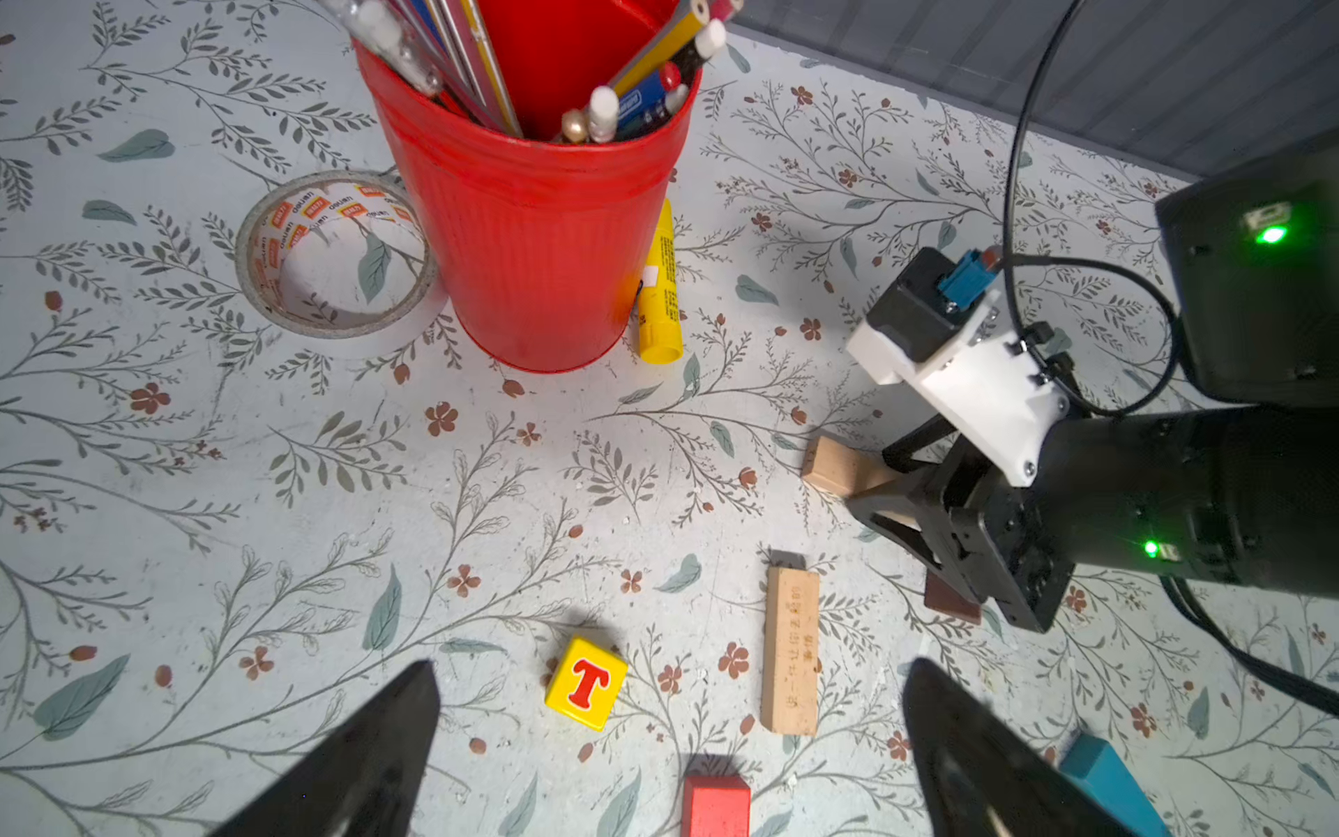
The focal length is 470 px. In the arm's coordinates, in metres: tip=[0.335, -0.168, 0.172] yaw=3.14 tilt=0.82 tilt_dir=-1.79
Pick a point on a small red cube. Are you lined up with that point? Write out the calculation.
Small red cube: pixel (718, 797)
Going straight down, the gripper lands at: (596, 629)
Offset right in the picture ≈ 0.058 m
Offset up in the picture ≈ -0.070 m
Picture right, in the arm's axes = (cos(yaw), sin(yaw)) = (cos(3.14), sin(3.14)) = (-1.000, 0.002)
Picture up, in the arm's axes = (-sin(yaw), cos(yaw)) = (-0.002, -1.000)
Move = offset right · picture right + offset up · picture up = 0.058 · (-1.000, 0.002) + (-0.070) · (-0.002, -1.000) = (-0.058, 0.070) m
Goal = tip + move = (0.335, -0.168) + (-0.058, 0.070) = (0.277, -0.098) m
Length of the move = √((-0.058)² + 0.070²) = 0.091 m
Lined up (within 0.02 m)? 0.091 ≥ 0.02, so no
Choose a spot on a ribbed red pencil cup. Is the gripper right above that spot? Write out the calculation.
Ribbed red pencil cup: pixel (537, 216)
Going straight down, the gripper lands at: (596, 629)
Offset right in the picture ≈ -0.036 m
Offset up in the picture ≈ 0.125 m
Picture right, in the arm's axes = (cos(yaw), sin(yaw)) = (cos(3.14), sin(3.14)) = (-1.000, 0.002)
Picture up, in the arm's axes = (-sin(yaw), cos(yaw)) = (-0.002, -1.000)
Move = offset right · picture right + offset up · picture up = -0.036 · (-1.000, 0.002) + 0.125 · (-0.002, -1.000) = (0.036, -0.125) m
Goal = tip + move = (0.335, -0.168) + (0.036, -0.125) = (0.371, -0.293) m
Length of the move = √(0.036² + (-0.125)²) = 0.130 m
Lined up (within 0.02 m)? 0.130 ≥ 0.02, so no
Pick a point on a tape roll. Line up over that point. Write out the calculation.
Tape roll: pixel (337, 266)
Going straight down, the gripper lands at: (596, 629)
Offset right in the picture ≈ -0.150 m
Offset up in the picture ≈ 0.178 m
Picture right, in the arm's axes = (cos(yaw), sin(yaw)) = (cos(3.14), sin(3.14)) = (-1.000, 0.002)
Picture up, in the arm's axes = (-sin(yaw), cos(yaw)) = (-0.002, -1.000)
Move = offset right · picture right + offset up · picture up = -0.150 · (-1.000, 0.002) + 0.178 · (-0.002, -1.000) = (0.150, -0.178) m
Goal = tip + move = (0.335, -0.168) + (0.150, -0.178) = (0.485, -0.346) m
Length of the move = √(0.150² + (-0.178)²) = 0.233 m
Lined up before moving (within 0.02 m)? 0.233 ≥ 0.02, so no
